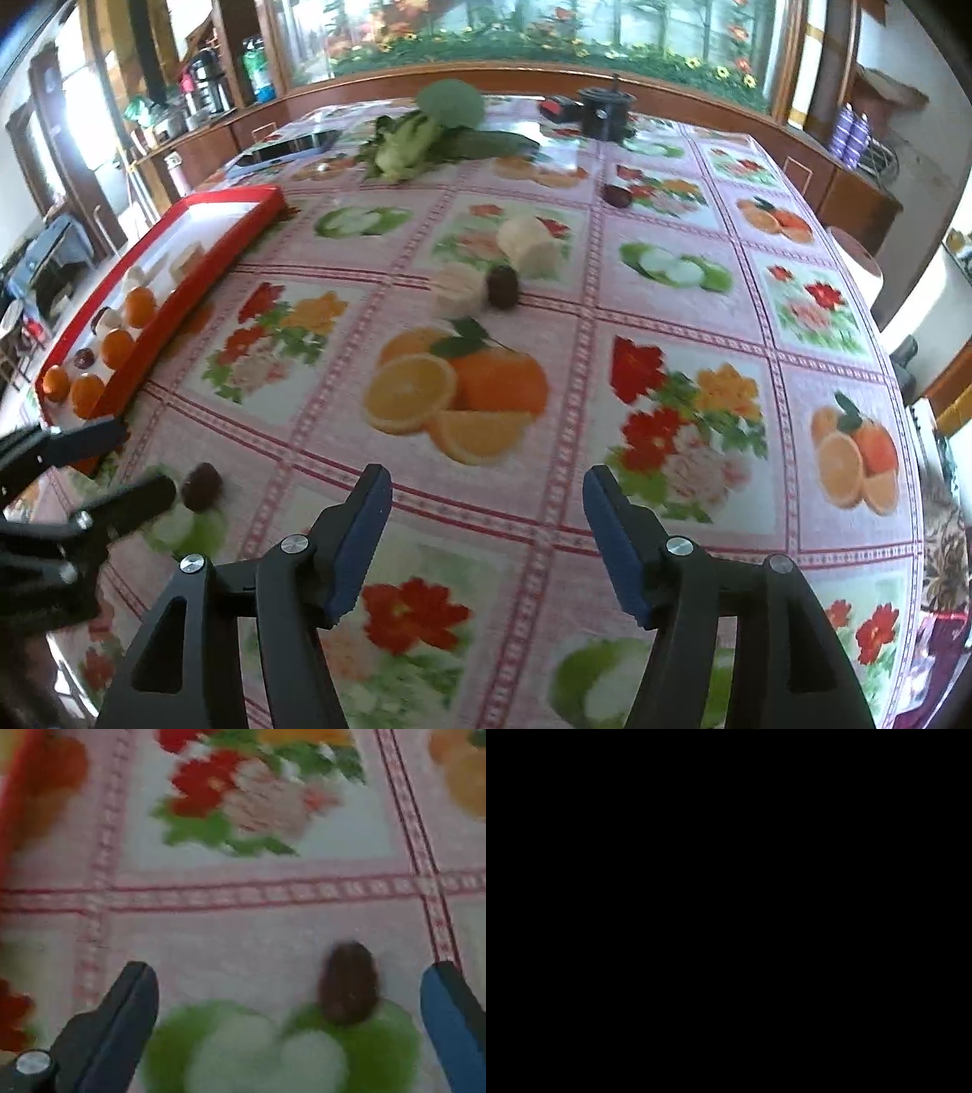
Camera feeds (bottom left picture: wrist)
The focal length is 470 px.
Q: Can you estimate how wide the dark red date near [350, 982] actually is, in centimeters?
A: 2 centimeters, roughly.
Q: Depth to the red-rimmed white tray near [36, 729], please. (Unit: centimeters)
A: It's 17 centimeters away.
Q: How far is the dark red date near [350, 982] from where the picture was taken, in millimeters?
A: I'd estimate 137 millimeters.
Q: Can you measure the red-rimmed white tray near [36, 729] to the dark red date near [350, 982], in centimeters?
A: My estimate is 15 centimeters.
